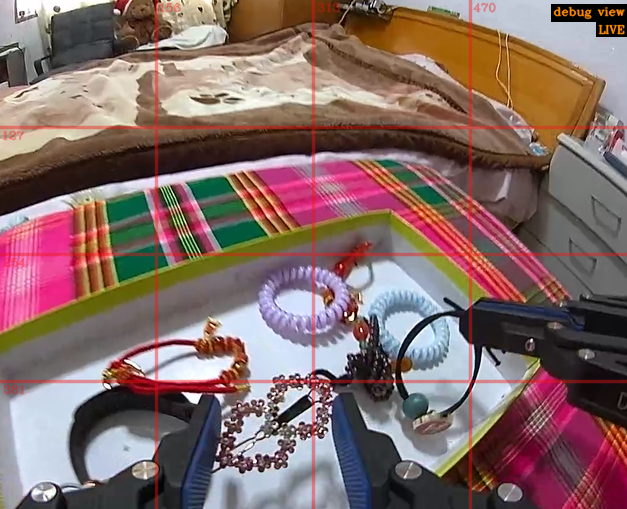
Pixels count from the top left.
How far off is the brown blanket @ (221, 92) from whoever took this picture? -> about 846 millimetres
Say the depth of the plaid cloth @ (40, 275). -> about 195 millimetres
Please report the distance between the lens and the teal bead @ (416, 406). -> about 155 millimetres
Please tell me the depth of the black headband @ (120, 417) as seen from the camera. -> about 133 millimetres
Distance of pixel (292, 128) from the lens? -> about 485 millimetres
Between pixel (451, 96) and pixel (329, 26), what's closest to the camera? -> pixel (451, 96)
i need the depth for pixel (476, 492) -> about 66 millimetres
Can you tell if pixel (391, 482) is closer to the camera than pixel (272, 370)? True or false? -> true
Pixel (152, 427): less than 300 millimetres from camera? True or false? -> true
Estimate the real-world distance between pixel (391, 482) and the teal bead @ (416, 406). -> about 93 millimetres
